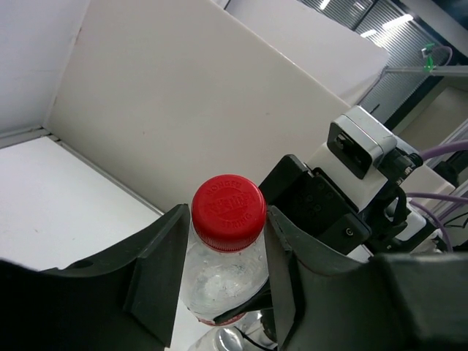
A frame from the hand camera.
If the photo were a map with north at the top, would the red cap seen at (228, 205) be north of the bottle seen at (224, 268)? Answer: Yes.
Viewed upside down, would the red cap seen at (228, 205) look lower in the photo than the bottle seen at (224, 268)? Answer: Yes.
